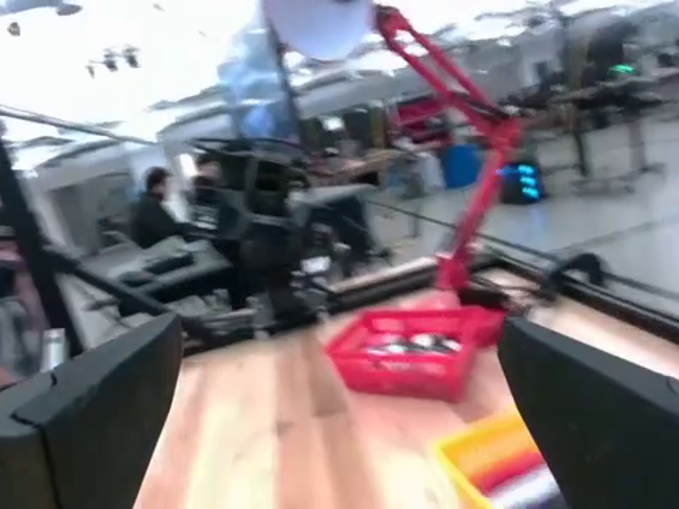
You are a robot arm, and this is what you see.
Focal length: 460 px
Prompt: depth check: the spot at (x=108, y=243) vs the spot at (x=286, y=316), which is farther
Response: spot at (x=108, y=243)

Prompt: Does the spot at (x=262, y=395) or the spot at (x=676, y=177) sit farther from the camera?
Response: spot at (x=676, y=177)

Prompt: What's the spatial distance between the spot at (x=474, y=31) and the spot at (x=24, y=74) (centimetres)?
Response: 432

